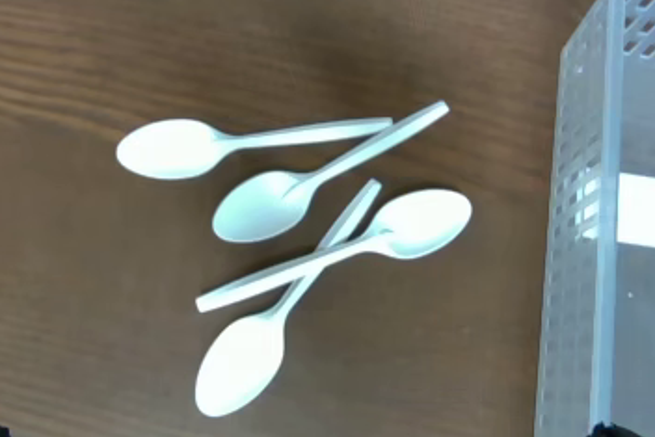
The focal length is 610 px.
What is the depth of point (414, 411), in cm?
34.1
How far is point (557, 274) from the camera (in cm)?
34.2
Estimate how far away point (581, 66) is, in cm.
35.2
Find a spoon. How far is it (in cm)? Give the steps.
Pixel: (265, 205)
Opposite edges: (214, 231), (432, 122)
Apparent size = √((432 − 214)² + (231 − 122)²) = 244 px
True size ≈ 15.4 cm
Depth = focal length × true size / apparent size = 610 × 15.4 / 244 = 38.5 cm
